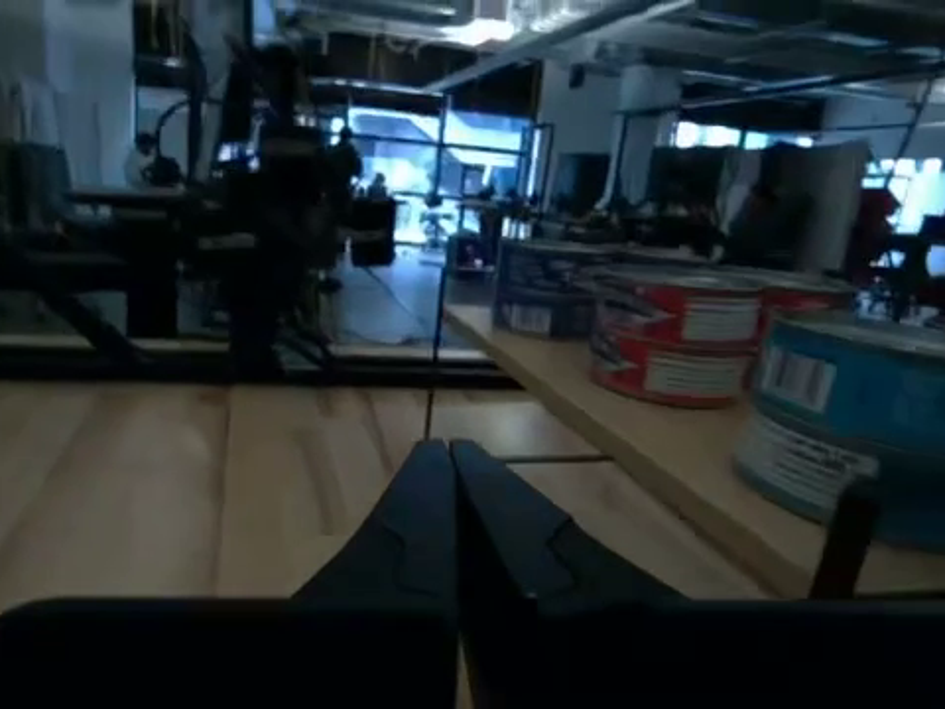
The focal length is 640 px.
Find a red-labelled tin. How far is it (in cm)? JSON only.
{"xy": [680, 375], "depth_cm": 32.9}
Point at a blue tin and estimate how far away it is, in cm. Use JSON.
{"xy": [544, 266], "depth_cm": 45.6}
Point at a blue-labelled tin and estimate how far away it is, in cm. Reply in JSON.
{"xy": [898, 385], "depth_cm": 19.7}
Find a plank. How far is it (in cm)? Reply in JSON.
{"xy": [670, 444], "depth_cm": 28.2}
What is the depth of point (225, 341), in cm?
83.9
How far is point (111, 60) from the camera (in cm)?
358.1
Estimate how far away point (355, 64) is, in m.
4.712
